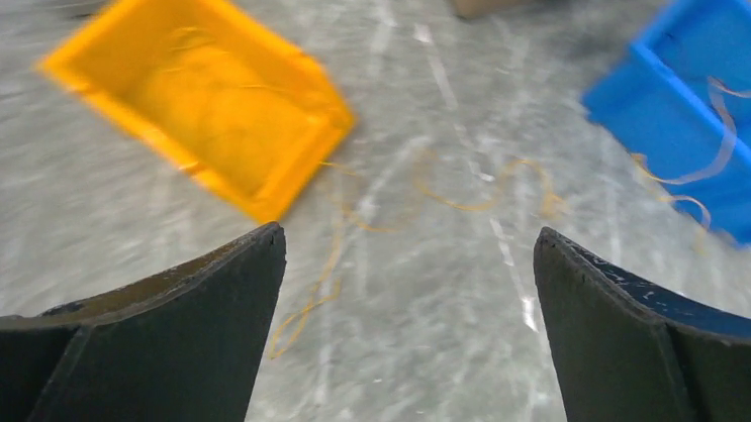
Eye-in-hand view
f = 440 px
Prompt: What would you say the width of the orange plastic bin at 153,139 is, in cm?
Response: Close to 12.1 cm.

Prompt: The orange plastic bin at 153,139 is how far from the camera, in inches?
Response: Close to 11.5 in.

